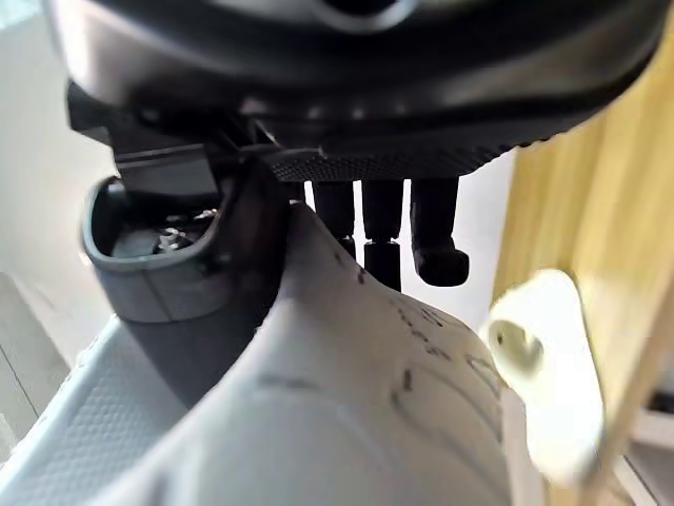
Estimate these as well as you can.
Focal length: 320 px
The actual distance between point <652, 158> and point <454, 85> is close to 26.8 centimeters.
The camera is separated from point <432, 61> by 4.4 centimeters.
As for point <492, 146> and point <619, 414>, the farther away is point <619, 414>.
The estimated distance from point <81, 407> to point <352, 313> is 4.6 centimeters.
